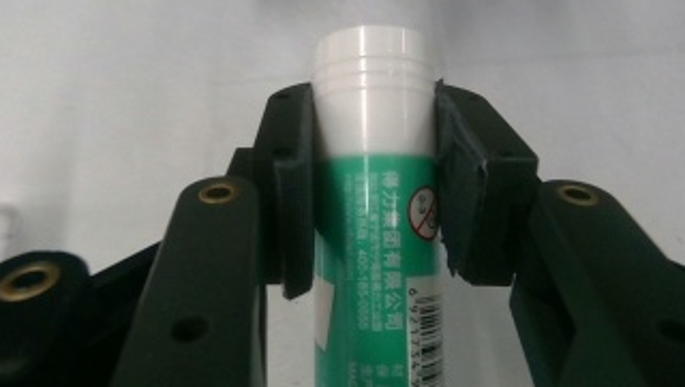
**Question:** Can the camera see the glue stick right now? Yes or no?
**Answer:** Yes

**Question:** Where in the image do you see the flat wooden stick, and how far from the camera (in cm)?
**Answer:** Not in the image

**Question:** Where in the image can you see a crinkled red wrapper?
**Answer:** Not visible

